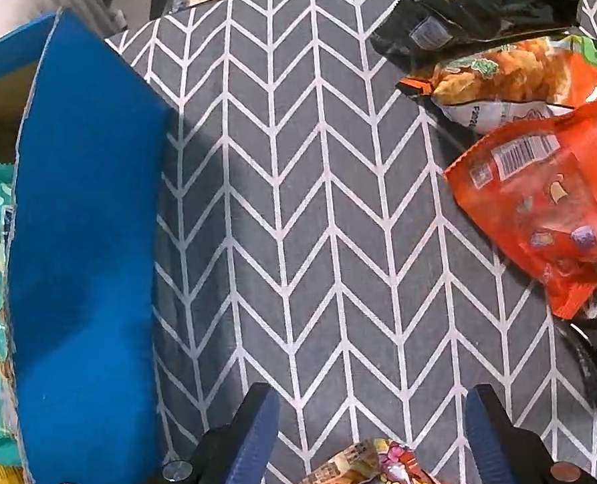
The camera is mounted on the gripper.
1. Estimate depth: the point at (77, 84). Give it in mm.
139 mm.
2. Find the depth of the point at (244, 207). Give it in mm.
212 mm.
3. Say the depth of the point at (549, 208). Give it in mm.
143 mm.
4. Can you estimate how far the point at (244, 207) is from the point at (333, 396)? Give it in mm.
105 mm.
